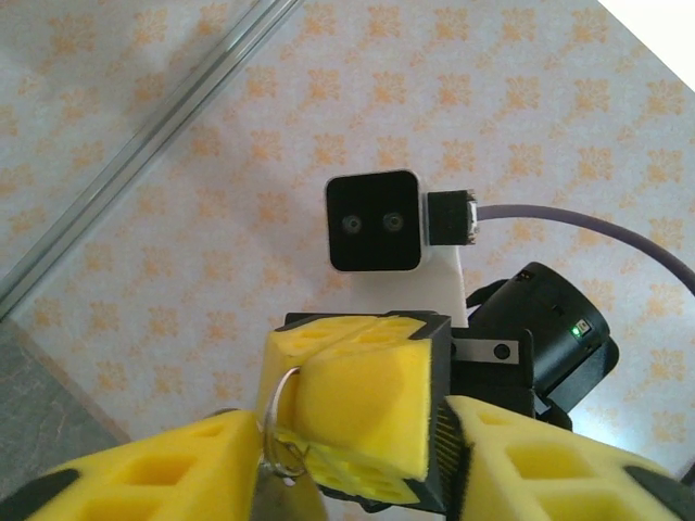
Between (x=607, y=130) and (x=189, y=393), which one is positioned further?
(x=189, y=393)

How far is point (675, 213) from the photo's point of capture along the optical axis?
59.6 centimetres

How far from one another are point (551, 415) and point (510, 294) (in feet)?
0.23

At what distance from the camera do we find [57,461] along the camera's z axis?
20.89 inches

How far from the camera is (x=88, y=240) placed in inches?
26.03

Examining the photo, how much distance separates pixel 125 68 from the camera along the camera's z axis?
1.653ft

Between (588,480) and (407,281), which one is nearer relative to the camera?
(588,480)

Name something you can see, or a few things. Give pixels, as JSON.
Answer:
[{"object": "thin metal split ring", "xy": [279, 421]}]

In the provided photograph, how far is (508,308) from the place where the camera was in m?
0.23

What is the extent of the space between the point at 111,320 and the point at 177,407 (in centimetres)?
17.2

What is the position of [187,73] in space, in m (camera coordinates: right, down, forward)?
(-0.218, -0.266, 0.598)

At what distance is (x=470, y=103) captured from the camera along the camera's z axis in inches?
24.10

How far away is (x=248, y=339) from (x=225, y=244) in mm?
149

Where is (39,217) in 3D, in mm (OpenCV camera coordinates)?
(-426, -62, 596)

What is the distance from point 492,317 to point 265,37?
0.56m

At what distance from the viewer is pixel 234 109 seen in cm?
63.5

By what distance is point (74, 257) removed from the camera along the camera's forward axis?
2.181 feet

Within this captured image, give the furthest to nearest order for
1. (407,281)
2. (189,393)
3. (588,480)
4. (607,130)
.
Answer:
(189,393), (607,130), (407,281), (588,480)
